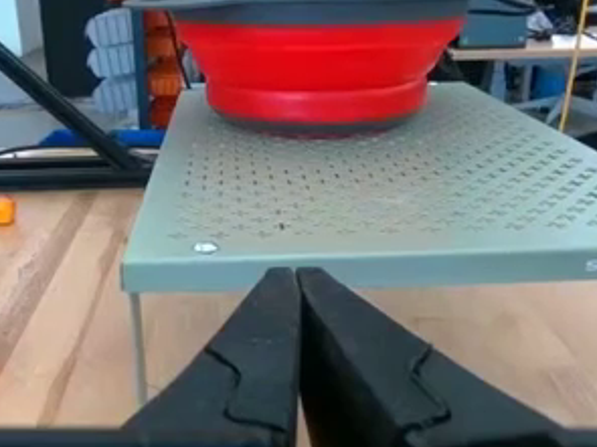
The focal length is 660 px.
estimated 3D distance, the spot at [171, 237] to the spot at [112, 286]: 30 cm.
extra camera distance the spot at [112, 286] compared to the spot at [444, 191]: 23 cm.
measured depth of the spot at [521, 33]: 227 cm.
distance camera to the spot at [171, 237]: 24 cm.
farther of the spot at [162, 90] and the spot at [448, 229]: The spot at [162, 90].
